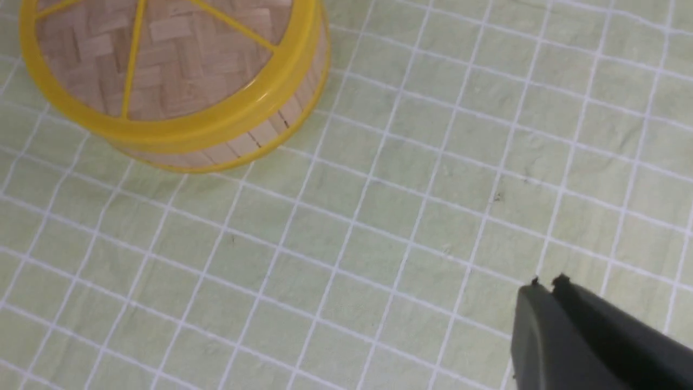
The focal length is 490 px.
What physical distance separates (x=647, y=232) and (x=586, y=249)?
0.05 meters

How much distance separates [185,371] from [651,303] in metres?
0.35

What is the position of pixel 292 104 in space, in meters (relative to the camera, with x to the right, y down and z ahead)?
(-0.043, -0.074, 0.384)

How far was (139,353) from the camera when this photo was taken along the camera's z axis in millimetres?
391

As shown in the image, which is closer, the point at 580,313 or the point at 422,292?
the point at 580,313

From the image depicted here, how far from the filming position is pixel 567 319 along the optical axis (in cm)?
9.7

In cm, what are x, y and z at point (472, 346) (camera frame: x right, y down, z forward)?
(9.3, 11.1, 36.8)

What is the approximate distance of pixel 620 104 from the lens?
0.40 meters

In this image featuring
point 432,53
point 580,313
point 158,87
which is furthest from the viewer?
point 432,53

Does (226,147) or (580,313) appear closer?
(580,313)

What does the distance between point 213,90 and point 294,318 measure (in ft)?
0.60

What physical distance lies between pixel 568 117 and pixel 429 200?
0.439 feet

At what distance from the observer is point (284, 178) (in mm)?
414

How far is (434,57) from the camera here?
1.414 feet

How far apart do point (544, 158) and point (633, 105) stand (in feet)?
0.28

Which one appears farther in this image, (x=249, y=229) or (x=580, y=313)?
(x=249, y=229)

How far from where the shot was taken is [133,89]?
34.0cm

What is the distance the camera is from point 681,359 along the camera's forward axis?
3.14 inches

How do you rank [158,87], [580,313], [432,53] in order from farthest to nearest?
[432,53], [158,87], [580,313]

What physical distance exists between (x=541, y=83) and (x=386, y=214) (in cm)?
17.2

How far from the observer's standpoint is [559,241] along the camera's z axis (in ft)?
1.25

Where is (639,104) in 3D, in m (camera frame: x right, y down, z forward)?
(0.237, -0.077, 0.401)

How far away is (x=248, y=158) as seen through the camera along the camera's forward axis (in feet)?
1.32
